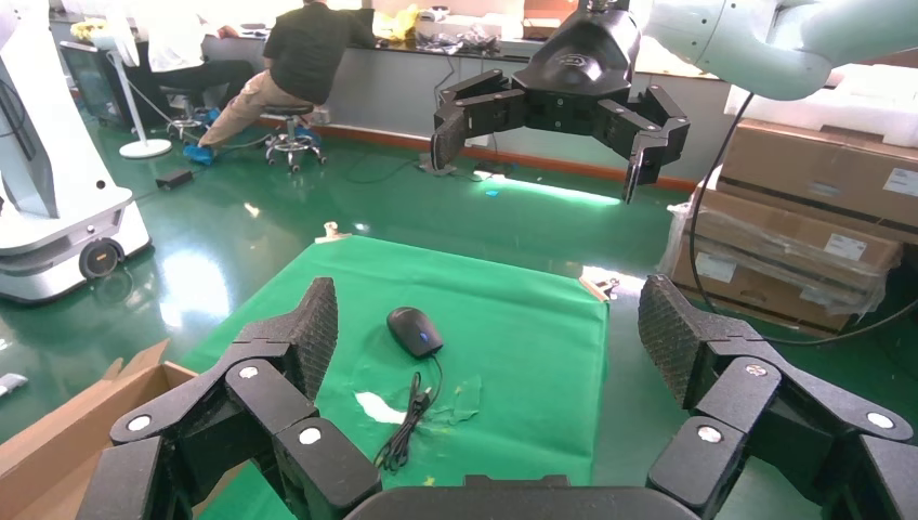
### In this wrist-camera image, is the mouse closer to the camera than the box near (833, 176) or farther from it?
Closer

### Compared with the mouse, is the box near (833, 176) further right or left in the photo?
Right

### In the image, does the box near (833, 176) appear up or down from the mouse?
Up

